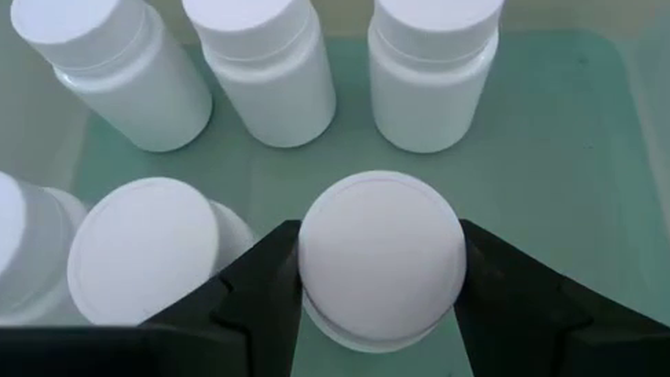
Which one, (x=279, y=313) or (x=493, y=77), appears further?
(x=493, y=77)

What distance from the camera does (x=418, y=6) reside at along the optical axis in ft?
0.374

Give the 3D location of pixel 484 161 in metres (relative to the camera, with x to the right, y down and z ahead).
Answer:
(0.057, -0.010, 0.170)

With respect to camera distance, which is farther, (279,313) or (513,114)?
(513,114)

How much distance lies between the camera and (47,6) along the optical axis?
0.429ft

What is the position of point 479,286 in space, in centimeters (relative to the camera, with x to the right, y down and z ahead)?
(2.8, 1.9, 8.8)

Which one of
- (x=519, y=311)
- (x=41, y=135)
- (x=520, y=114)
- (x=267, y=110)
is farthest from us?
(x=41, y=135)

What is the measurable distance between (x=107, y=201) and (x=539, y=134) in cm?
15.0

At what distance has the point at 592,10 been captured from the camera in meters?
0.188

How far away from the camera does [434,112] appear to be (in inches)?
5.67

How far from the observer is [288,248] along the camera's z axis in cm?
8.9

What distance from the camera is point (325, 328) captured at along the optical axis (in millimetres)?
96

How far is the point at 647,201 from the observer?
6.19 inches

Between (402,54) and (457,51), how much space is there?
0.015 metres

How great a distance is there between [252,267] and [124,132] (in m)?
0.119

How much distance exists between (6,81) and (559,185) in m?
0.257

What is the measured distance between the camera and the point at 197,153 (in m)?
0.187

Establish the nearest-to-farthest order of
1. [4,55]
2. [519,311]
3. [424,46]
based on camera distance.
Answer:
1. [519,311]
2. [424,46]
3. [4,55]

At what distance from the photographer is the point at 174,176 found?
18.5cm

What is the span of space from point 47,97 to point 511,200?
0.212 m

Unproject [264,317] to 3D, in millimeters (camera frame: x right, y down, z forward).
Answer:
(-11, 20, 69)

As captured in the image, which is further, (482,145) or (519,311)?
(482,145)

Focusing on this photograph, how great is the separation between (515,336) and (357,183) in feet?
0.143
